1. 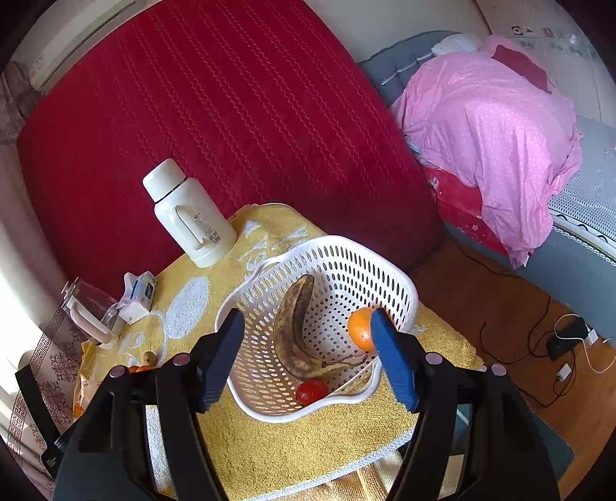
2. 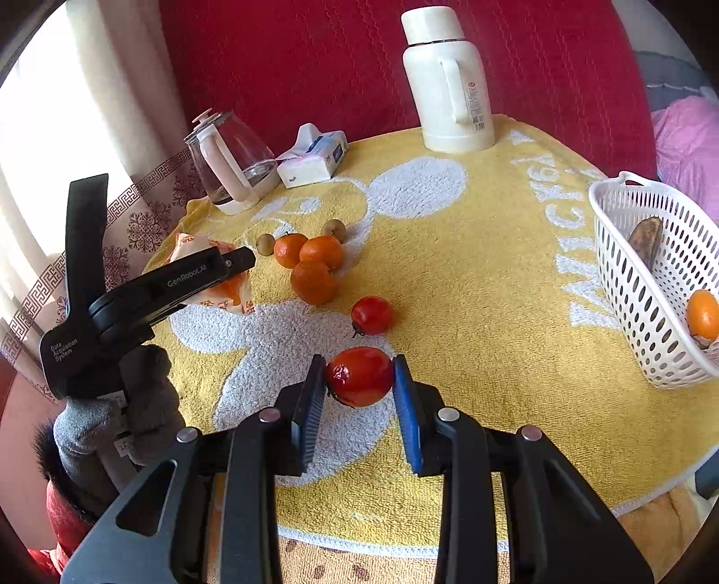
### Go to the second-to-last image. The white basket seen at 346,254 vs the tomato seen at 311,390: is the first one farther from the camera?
yes

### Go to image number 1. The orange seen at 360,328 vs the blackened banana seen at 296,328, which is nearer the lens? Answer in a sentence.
Between the orange seen at 360,328 and the blackened banana seen at 296,328, the one that comes first in depth is the orange.

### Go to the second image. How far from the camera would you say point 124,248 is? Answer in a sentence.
Point 124,248 lies at roughly 58.8 cm from the camera.

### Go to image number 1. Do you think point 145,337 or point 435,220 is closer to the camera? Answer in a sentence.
Of point 145,337 and point 435,220, the shallower in depth is point 145,337.

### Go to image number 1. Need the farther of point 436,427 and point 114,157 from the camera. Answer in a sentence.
Of point 436,427 and point 114,157, the one with the larger depth is point 114,157.

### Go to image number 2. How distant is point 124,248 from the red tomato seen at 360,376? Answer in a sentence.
The real-world distance between the red tomato seen at 360,376 and point 124,248 is approximately 84.4 cm.

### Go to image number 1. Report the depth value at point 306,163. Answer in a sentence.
The distance between the lens and point 306,163 is 88.9 cm.

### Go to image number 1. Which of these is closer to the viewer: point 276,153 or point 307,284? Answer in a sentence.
Between point 276,153 and point 307,284, the one more in the foreground is point 307,284.

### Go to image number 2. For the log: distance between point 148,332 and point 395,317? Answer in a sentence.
The direct distance between point 148,332 and point 395,317 works out to 16.5 cm.

